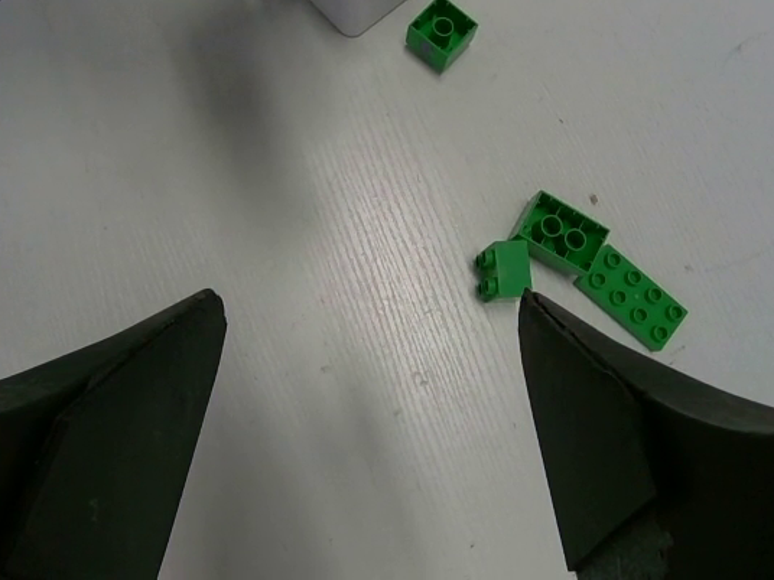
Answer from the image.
Is this statement true or false: the dark green lego at (441, 35) is not to the left of the green brick at (636, 302)?
(A) true (B) false
Answer:
(B) false
Which of the green brick at (636, 302) or the dark green lego at (441, 35) survives longer if the picture is cropped upward from its bottom?
(A) the dark green lego (B) the green brick
Answer:
(A) the dark green lego
Sweeping your eyes right to left across the picture, which one do you see second, the green brick at (636, 302) or the dark green lego at (441, 35)?
(A) the dark green lego (B) the green brick
Answer:
(A) the dark green lego
